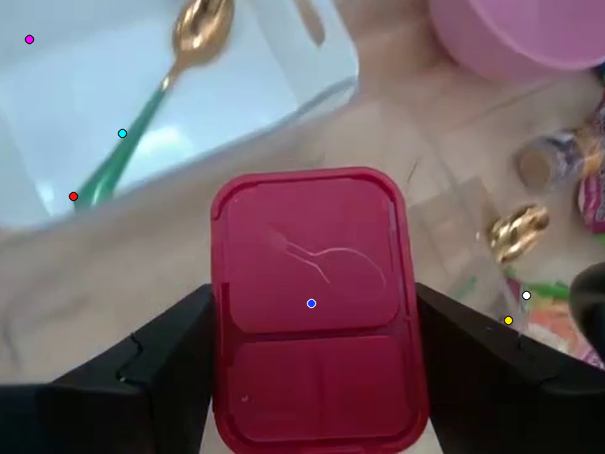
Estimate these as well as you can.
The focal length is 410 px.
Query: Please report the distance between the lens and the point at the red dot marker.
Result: 24.2 centimeters.
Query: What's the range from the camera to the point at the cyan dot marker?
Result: 25.2 centimeters.
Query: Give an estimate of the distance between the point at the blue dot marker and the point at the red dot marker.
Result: 21.2 centimeters.
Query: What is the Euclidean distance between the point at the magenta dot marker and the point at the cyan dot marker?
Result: 8.1 centimeters.
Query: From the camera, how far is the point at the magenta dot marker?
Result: 24.3 centimeters.
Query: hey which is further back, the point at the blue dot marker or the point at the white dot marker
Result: The point at the white dot marker.
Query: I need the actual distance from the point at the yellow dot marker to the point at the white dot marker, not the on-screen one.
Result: 2.3 centimeters.
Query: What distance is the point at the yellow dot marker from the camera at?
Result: 30.5 centimeters.
